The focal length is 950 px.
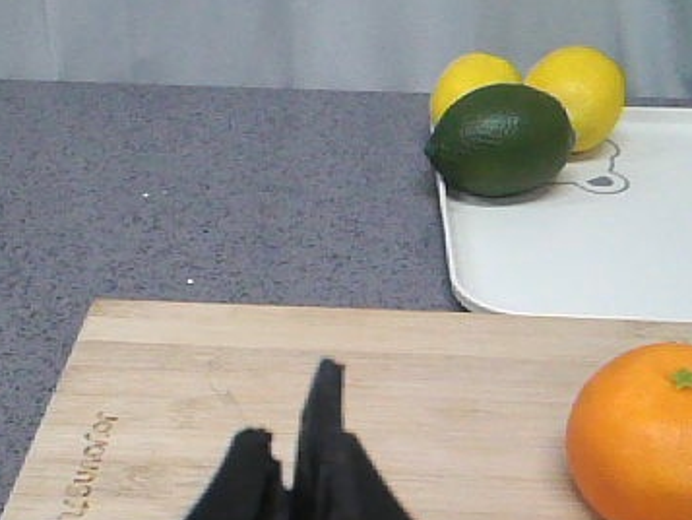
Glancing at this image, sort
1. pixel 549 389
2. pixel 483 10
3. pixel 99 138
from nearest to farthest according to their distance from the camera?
pixel 549 389, pixel 99 138, pixel 483 10

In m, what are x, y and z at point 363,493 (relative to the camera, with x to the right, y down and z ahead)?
(0.002, 0.025, 0.100)

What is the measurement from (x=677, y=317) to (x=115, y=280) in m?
0.294

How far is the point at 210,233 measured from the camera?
55.6 cm

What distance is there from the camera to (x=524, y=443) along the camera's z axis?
1.273 feet

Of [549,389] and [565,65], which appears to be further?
[565,65]

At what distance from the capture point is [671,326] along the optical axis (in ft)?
1.508

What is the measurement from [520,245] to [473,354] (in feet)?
0.430

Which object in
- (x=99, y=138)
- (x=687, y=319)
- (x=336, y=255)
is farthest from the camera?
(x=99, y=138)

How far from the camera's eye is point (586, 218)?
58.1cm

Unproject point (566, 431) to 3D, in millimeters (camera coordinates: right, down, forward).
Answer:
(82, 64, 359)

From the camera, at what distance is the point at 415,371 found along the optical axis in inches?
16.66

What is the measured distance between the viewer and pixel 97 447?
14.79 inches

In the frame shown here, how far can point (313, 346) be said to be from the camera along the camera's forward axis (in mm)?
437

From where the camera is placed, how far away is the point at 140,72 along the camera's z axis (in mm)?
748

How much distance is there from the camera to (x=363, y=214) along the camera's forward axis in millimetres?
581

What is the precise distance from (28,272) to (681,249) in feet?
1.203

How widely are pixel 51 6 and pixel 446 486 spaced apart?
523mm

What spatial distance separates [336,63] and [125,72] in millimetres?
167

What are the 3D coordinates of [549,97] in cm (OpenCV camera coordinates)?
(12.1, -9.6, 57.6)

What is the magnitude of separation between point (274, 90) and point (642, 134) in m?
0.276

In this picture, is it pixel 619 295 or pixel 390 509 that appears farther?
pixel 619 295

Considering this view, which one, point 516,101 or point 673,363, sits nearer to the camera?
point 673,363
